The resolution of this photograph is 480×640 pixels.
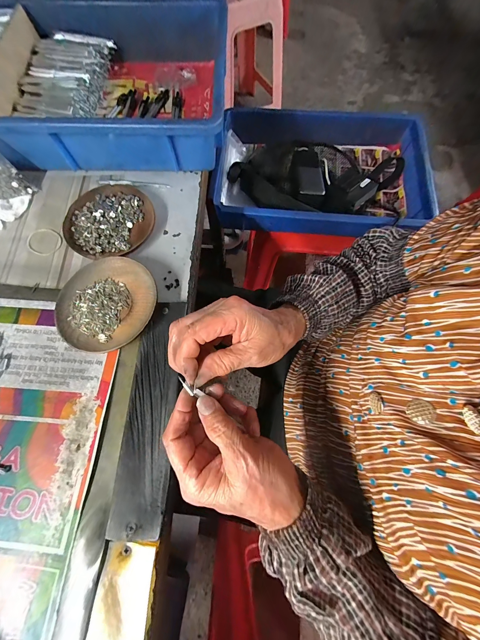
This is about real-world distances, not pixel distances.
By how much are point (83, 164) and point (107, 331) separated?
0.268 metres

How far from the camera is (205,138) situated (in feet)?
1.026

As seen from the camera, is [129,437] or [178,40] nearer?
[129,437]

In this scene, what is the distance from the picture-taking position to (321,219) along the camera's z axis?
1.519ft

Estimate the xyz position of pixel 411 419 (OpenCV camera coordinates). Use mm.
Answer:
(137, 79, 198)

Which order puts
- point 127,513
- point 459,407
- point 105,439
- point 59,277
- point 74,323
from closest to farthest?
1. point 459,407
2. point 127,513
3. point 105,439
4. point 74,323
5. point 59,277

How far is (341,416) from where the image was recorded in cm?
27.2

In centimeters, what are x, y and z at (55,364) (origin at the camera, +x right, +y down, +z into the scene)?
(-20.7, 5.0, 27.7)

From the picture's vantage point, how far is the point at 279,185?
0.584 m

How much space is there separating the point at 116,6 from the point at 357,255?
540 millimetres

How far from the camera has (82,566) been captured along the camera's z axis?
0.216 m

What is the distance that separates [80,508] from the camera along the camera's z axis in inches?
9.07

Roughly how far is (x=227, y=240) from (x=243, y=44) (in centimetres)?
100.5

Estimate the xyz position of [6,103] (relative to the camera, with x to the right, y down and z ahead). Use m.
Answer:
(-0.334, -0.311, 0.353)

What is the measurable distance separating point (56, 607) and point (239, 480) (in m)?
0.202

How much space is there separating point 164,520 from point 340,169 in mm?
722

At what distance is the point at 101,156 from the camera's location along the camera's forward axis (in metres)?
0.348

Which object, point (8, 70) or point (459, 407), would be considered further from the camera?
point (8, 70)

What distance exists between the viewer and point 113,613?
0.206 meters

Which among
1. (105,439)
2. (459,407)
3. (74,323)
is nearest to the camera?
(459,407)

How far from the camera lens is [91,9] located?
15.48 inches

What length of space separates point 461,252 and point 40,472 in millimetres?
429

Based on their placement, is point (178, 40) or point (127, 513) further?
point (178, 40)
